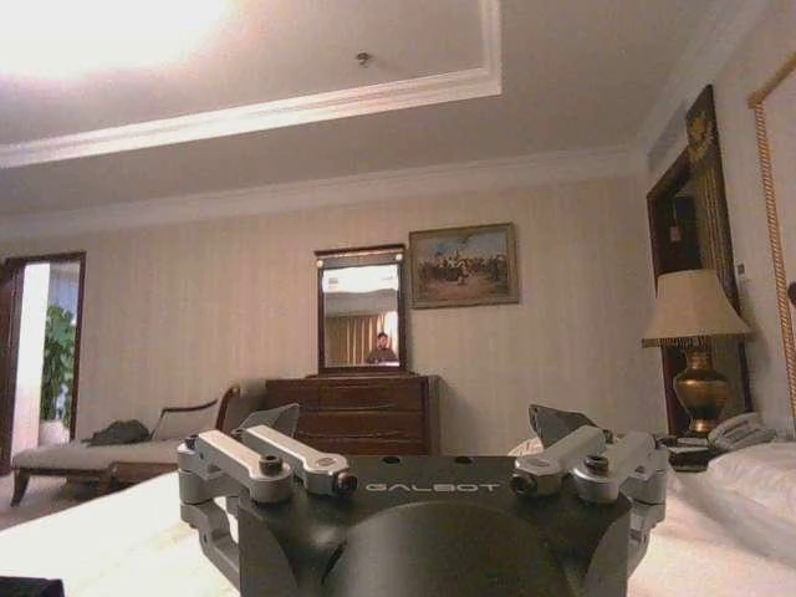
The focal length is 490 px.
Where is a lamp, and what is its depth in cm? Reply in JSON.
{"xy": [694, 311], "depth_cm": 195.9}
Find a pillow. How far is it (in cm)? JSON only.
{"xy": [759, 472], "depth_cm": 120.7}
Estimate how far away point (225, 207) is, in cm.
406.9
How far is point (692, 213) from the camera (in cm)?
297.9
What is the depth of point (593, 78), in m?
2.629
